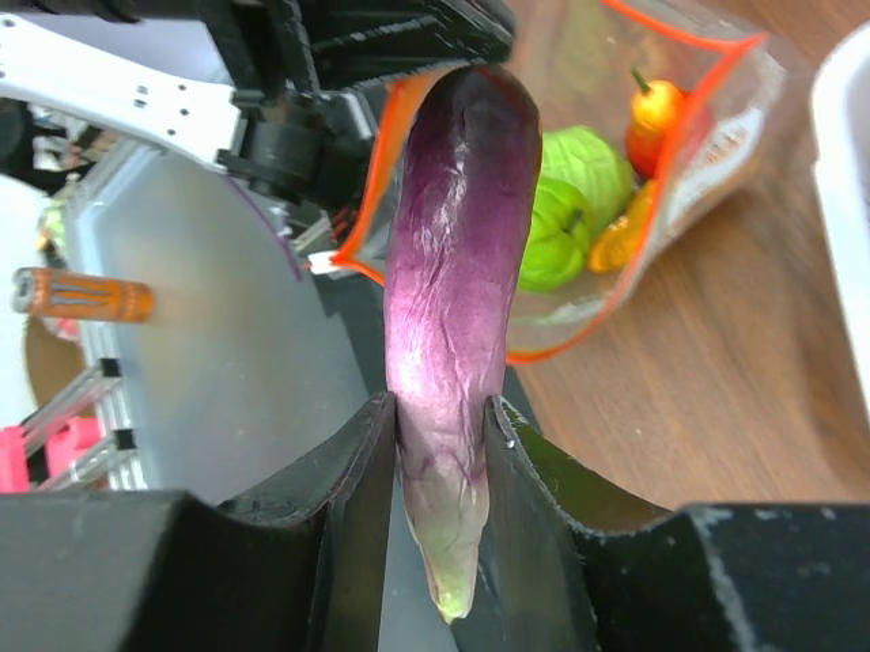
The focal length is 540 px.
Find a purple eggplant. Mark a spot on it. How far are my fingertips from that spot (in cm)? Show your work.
Where the fingertips would meet: at (440, 398), depth ~ 14.9 cm
Purple eggplant: at (456, 219), depth ~ 14.3 cm
Ahead = object depth - fingertip depth = 14.3 - 14.9 = -0.6 cm
Right of the fingertips ~ 0.4 cm
Down from the fingertips ~ -4.9 cm
Straight-line distance = sqrt(ahead**2 + right**2 + down**2) = sqrt((-0.6)**2 + 0.4**2 + (-4.9)**2) = 5.0 cm
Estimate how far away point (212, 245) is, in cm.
67.1
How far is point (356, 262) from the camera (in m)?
0.27
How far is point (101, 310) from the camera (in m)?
0.66
